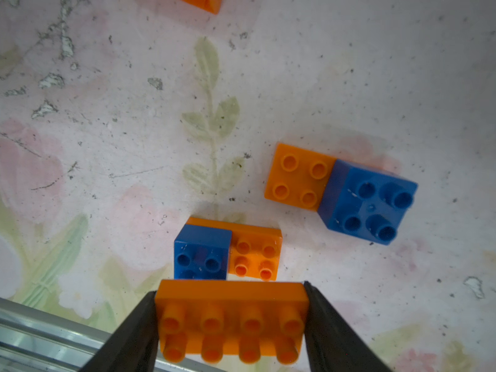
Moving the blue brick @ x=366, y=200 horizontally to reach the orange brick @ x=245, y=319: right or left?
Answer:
left
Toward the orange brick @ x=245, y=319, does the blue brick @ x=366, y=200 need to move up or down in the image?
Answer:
down
